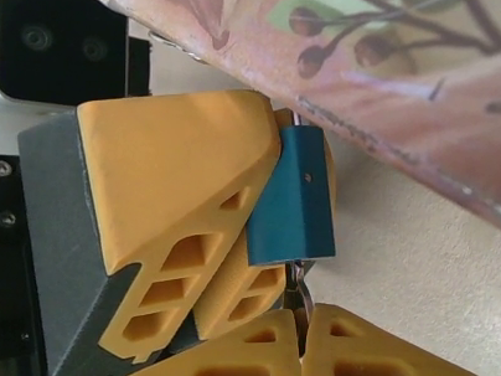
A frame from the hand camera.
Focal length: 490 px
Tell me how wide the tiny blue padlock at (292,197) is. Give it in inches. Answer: I'd put it at 0.5 in.
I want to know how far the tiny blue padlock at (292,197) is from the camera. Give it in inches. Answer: It's roughly 3.6 in from the lens.
